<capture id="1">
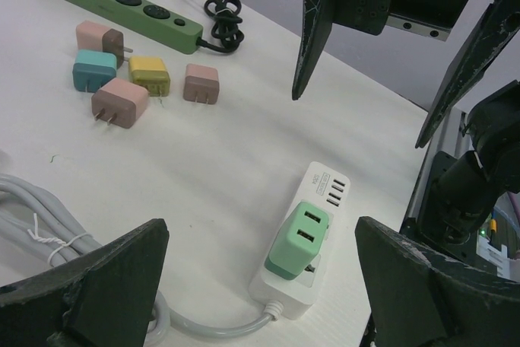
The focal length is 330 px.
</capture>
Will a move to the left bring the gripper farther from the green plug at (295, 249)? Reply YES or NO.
YES
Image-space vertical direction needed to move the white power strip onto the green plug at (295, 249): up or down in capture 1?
down
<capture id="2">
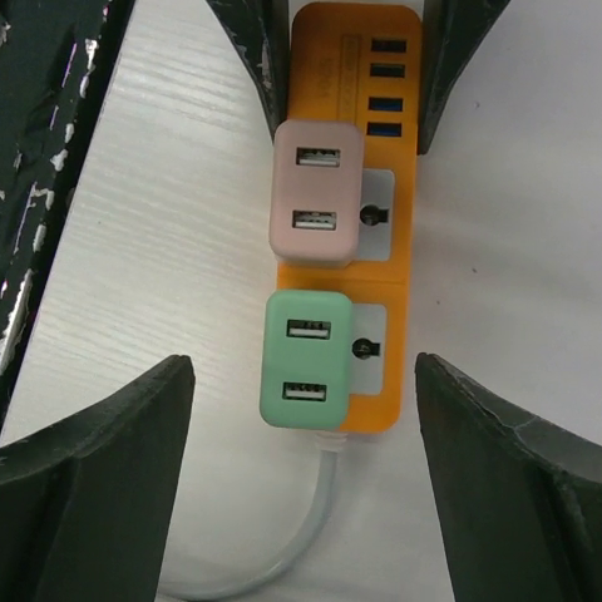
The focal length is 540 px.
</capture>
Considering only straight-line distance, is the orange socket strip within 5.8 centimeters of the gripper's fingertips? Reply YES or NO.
NO
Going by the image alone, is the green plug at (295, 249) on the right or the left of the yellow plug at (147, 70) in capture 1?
right
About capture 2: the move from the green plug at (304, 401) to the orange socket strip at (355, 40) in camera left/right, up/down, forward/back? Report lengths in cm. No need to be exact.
right by 2, up by 13 and forward by 4
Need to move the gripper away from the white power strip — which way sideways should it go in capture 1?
left
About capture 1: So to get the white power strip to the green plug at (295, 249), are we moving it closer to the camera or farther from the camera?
closer
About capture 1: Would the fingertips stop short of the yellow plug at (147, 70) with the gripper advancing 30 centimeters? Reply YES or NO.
NO
